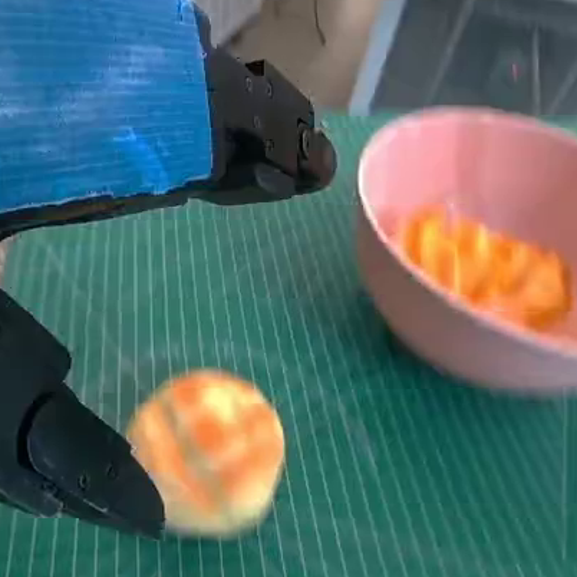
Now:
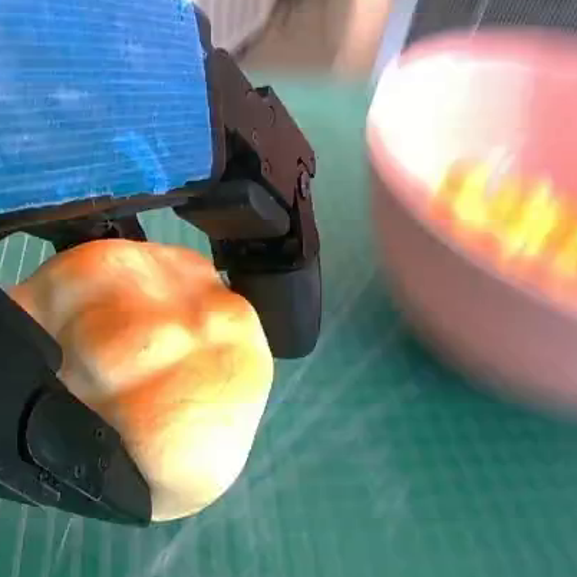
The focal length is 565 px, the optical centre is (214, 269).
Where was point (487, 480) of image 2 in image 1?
[442, 438]
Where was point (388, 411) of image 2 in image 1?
[373, 389]
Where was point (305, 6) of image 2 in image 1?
out of view
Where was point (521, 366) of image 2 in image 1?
[465, 360]
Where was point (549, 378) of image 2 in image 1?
[483, 368]
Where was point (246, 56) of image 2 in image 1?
[242, 42]
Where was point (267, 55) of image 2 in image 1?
[262, 40]
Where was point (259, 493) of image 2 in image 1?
hidden
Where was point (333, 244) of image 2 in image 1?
[332, 258]
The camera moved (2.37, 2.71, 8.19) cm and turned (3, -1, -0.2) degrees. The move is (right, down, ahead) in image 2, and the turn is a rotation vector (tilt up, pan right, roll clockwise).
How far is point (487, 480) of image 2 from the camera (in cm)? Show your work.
Match in image 1: (442, 438)
Lens distortion: small
With the camera's turn undone = (442, 438) rotated by (-3, 1, 0.2) degrees = (457, 473)
Parallax in x = 457 - 487 = -30 px
Pixels from centre = 457 - 214 = 243 px
Depth = (focal length · move right - pixels from centre · move ahead) / parallax = (565 · 2.37 - 243 · 8.19) / (-30) = (1339.05 - 1990.17) / (-30) = -651.12 / (-30) = 21.7 cm
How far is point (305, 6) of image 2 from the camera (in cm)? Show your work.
Match in image 1: out of view, so can't triangulate
Depth by eye ≈ 192.6 cm
